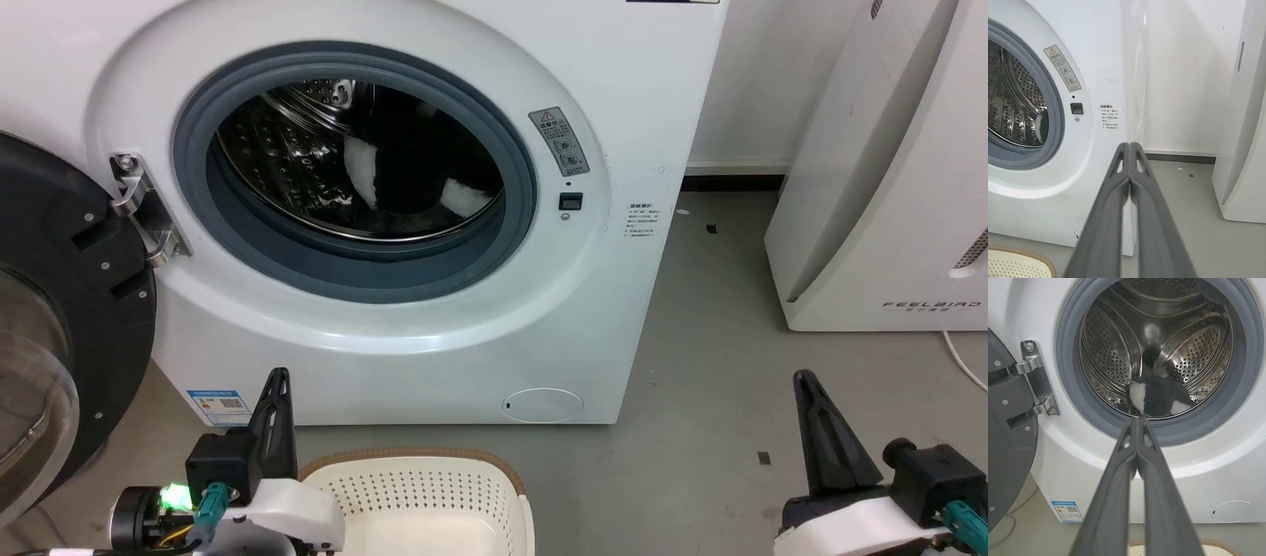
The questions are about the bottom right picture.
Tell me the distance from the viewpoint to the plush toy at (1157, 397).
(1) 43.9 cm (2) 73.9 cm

1

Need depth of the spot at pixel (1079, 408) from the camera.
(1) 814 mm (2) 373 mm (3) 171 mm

2

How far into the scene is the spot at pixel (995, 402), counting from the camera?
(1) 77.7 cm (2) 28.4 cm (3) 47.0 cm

2

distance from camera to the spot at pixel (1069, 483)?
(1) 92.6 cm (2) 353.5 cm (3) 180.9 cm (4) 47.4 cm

4

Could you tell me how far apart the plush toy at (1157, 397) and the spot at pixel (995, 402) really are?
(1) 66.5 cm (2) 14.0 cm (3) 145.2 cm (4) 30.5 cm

4

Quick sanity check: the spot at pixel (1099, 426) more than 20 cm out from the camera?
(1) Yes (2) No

1

